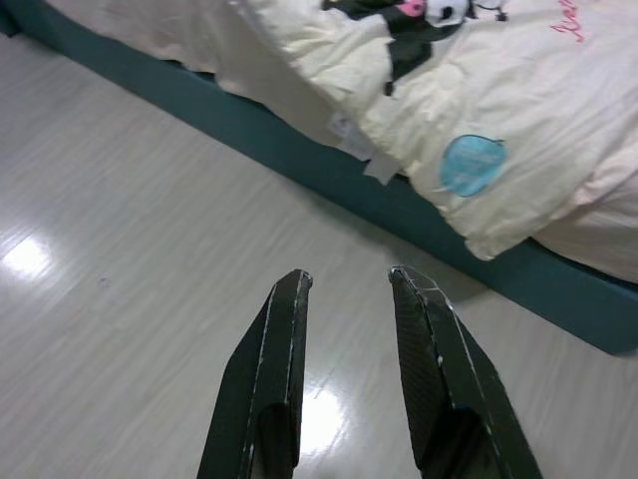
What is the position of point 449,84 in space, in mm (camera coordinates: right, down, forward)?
(161, -202, 527)

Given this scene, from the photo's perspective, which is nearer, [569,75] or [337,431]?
[569,75]

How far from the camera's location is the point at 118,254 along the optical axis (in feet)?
2.84

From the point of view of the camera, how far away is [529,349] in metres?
0.78

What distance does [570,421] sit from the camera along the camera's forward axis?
2.339 ft

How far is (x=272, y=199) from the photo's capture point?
94.4 centimetres

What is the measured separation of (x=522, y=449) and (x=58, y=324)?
91.3 centimetres

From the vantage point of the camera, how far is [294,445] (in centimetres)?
7.6

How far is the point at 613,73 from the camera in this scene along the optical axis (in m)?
0.52

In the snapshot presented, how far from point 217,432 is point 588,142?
55.9 centimetres

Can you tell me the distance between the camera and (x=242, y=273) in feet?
2.79

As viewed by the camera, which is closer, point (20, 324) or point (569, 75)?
point (569, 75)

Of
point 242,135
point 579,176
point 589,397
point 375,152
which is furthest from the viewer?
point 242,135

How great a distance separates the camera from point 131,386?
73.4 centimetres

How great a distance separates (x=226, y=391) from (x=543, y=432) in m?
0.80

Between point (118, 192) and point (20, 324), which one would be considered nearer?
point (20, 324)

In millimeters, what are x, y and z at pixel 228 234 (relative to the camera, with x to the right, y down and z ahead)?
(-206, -16, 895)

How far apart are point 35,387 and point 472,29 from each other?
91.2 centimetres

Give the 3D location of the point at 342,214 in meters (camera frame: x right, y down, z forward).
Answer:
(0.043, -0.062, 0.928)

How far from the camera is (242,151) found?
3.263 feet

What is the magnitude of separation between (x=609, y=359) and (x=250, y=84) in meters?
0.85

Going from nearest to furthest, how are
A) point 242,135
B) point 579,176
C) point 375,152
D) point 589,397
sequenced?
1. point 579,176
2. point 375,152
3. point 589,397
4. point 242,135

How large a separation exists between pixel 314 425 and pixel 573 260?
504mm
